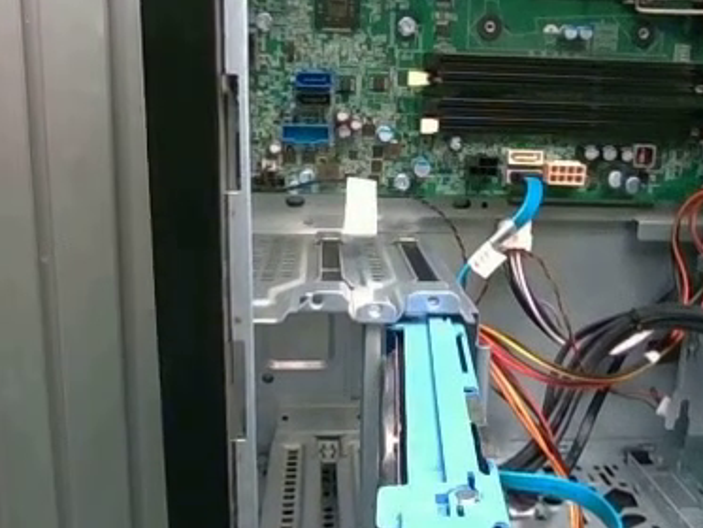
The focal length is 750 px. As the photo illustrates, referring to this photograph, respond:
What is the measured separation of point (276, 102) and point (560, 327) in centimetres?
18.1

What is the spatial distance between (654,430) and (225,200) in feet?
1.062

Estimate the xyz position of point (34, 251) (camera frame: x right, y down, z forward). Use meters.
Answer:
(-0.165, -0.006, 0.398)

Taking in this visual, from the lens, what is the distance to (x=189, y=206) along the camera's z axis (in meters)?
0.212

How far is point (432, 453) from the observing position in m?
0.160

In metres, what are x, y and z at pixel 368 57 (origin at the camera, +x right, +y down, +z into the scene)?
(0.009, -0.099, 0.363)

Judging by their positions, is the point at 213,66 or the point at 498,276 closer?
the point at 213,66

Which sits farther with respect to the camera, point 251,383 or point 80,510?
point 80,510

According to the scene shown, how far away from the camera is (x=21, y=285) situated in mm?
401

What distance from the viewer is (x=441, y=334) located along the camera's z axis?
0.735ft

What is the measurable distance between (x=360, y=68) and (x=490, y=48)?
0.211ft

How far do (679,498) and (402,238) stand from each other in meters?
0.204

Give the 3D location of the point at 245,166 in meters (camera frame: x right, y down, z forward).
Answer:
(-0.030, -0.028, 0.219)

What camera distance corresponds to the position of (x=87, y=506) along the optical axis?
43.1cm

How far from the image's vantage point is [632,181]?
0.372m

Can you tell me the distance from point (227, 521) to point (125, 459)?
0.695 ft

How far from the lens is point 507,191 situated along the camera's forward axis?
379mm

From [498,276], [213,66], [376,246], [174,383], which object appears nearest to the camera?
[213,66]

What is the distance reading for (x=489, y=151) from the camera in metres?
0.373

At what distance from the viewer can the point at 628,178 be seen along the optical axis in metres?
0.373

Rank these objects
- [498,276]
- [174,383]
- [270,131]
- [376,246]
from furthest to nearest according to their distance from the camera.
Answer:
[498,276], [270,131], [376,246], [174,383]

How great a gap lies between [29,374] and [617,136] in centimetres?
33.6

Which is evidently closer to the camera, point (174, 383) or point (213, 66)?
point (213, 66)
